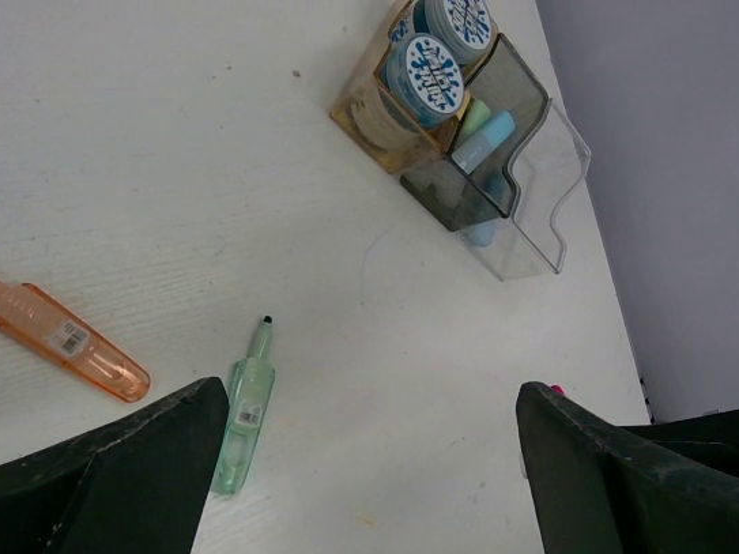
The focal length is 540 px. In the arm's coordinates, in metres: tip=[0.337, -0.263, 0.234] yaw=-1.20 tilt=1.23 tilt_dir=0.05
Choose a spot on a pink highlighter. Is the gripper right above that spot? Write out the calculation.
Pink highlighter: pixel (27, 316)
Where the gripper would land: (138, 420)
Gap right in the picture ≈ -0.063 m
Gap up in the picture ≈ 0.049 m
Picture right, in the arm's axes = (cos(yaw), sin(yaw)) = (cos(-1.20), sin(-1.20)) = (0.362, -0.932)
Picture up, in the arm's axes = (-sin(yaw), cos(yaw)) = (0.932, 0.362)
Move = gap right × picture right + gap up × picture up = -0.063 × (0.362, -0.932) + 0.049 × (0.932, 0.362) = (0.023, 0.076) m
Goal = tip + move = (0.337, -0.263) + (0.023, 0.076) = (0.360, -0.187) m
Length of the move = √(0.023² + 0.076²) = 0.079 m
Lined up (within 0.02 m)? 0.079 ≥ 0.02, so no
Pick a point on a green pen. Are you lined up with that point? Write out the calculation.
Green pen: pixel (252, 384)
Where the gripper would land: (138, 420)
Gap right in the picture ≈ 0.064 m
Gap up in the picture ≈ 0.026 m
Picture right, in the arm's axes = (cos(yaw), sin(yaw)) = (cos(-1.20), sin(-1.20)) = (0.362, -0.932)
Picture up, in the arm's axes = (-sin(yaw), cos(yaw)) = (0.932, 0.362)
Move = gap right × picture right + gap up × picture up = 0.064 × (0.362, -0.932) + 0.026 × (0.932, 0.362) = (0.047, -0.050) m
Goal = tip + move = (0.337, -0.263) + (0.047, -0.050) = (0.384, -0.313) m
Length of the move = √(0.047² + (-0.050)²) = 0.069 m
Lined up (within 0.02 m)? 0.069 ≥ 0.02, so no
